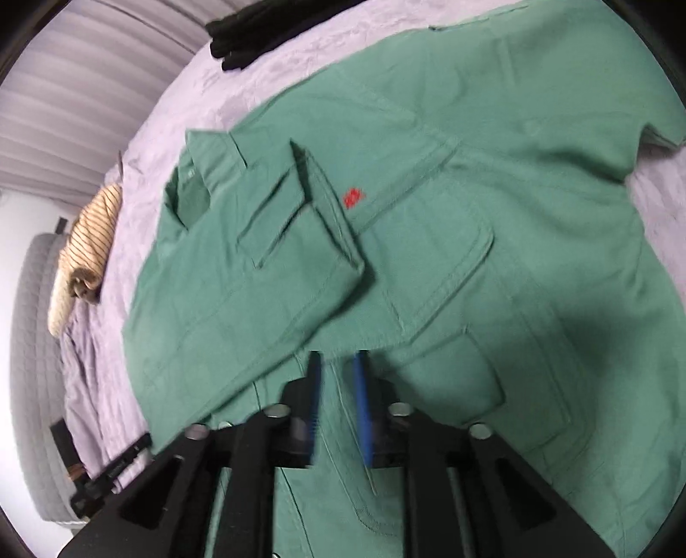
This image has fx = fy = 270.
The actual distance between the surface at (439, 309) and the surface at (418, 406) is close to 0.047 meters.
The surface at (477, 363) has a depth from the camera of 0.104 meters.
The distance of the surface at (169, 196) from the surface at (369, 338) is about 0.318 meters.
